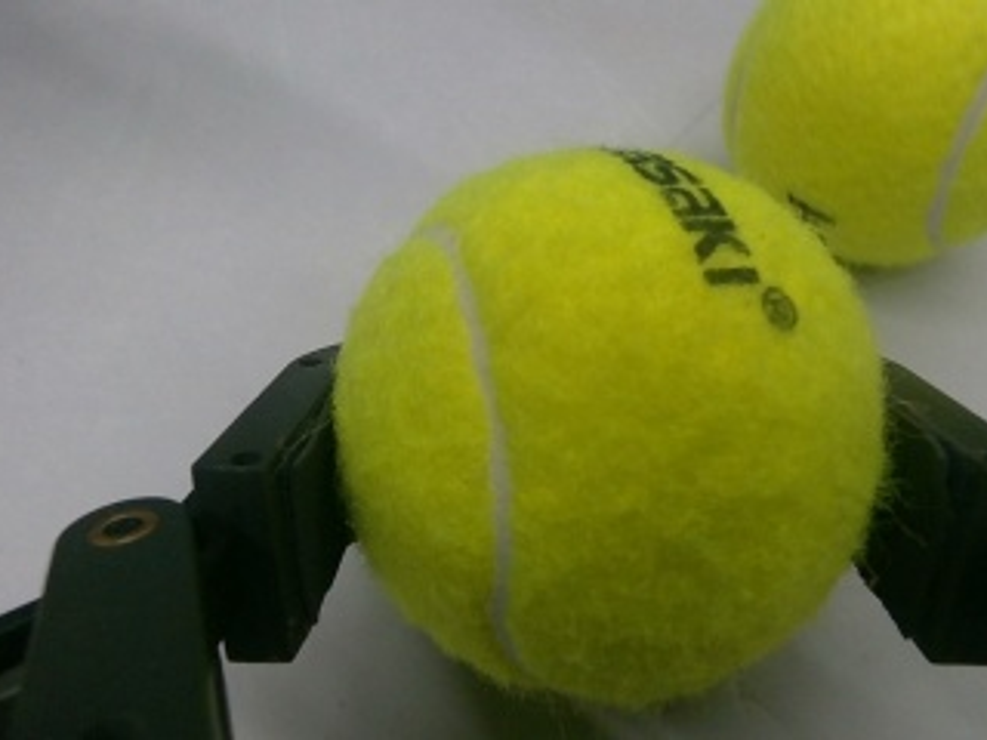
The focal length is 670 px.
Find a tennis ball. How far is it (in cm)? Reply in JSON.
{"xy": [609, 393], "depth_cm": 4.9}
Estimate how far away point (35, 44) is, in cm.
20.2
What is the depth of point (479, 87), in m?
0.194
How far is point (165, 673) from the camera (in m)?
0.048
